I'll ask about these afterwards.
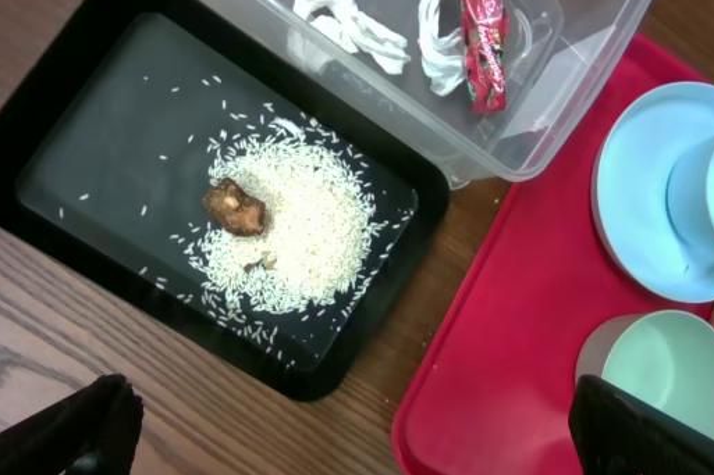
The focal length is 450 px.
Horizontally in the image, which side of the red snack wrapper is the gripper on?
Left
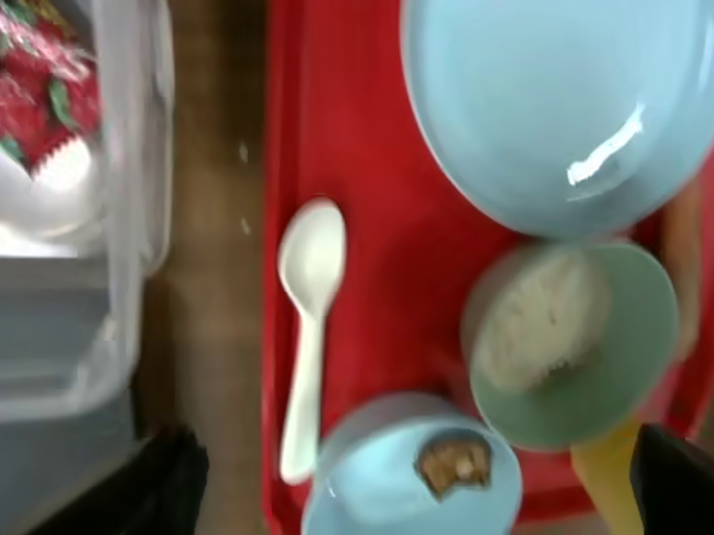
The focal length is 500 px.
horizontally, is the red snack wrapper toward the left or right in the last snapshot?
Left
